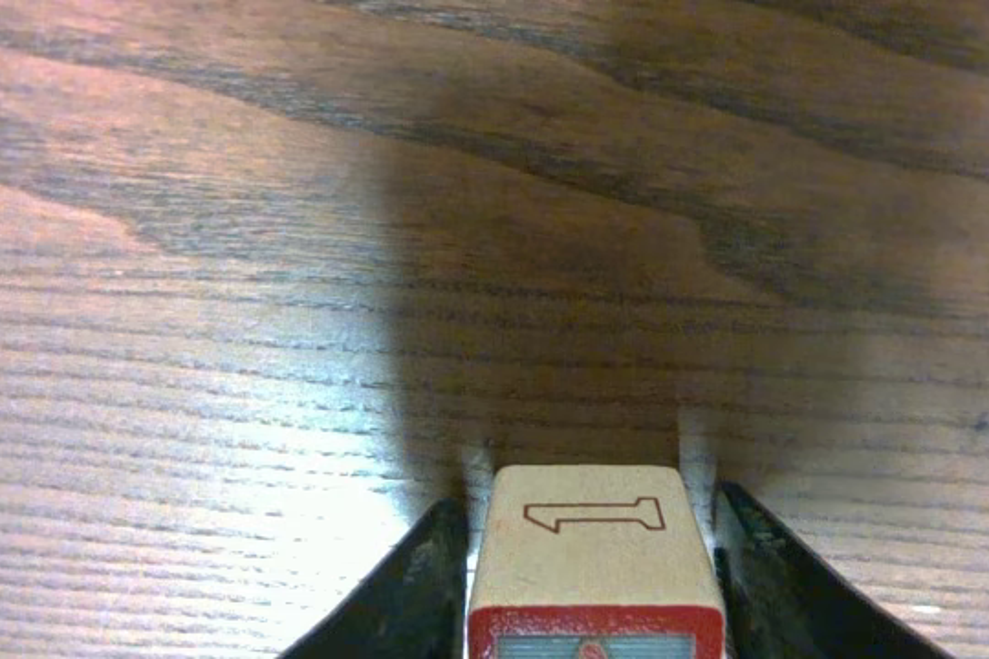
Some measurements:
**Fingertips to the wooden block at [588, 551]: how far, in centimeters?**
2

